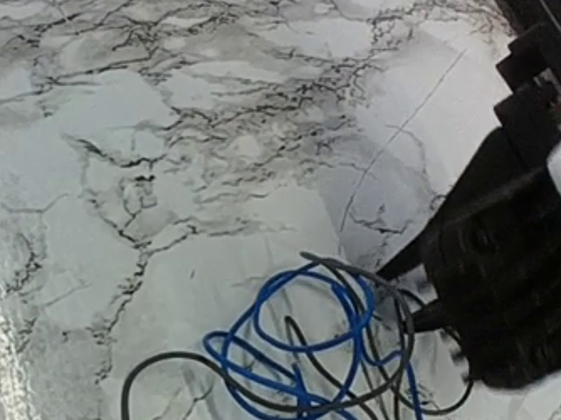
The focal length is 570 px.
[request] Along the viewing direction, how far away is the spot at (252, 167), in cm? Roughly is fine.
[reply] About 22 cm from the camera.
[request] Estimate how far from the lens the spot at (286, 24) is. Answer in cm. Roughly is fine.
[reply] The depth is 26 cm.
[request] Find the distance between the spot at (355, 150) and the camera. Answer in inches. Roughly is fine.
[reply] Depth: 10 in.
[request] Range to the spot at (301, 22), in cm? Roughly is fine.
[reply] I'd estimate 27 cm.
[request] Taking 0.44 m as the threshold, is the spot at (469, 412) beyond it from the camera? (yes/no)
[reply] No
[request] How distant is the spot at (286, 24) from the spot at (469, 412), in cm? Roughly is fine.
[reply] I'd say 19 cm.
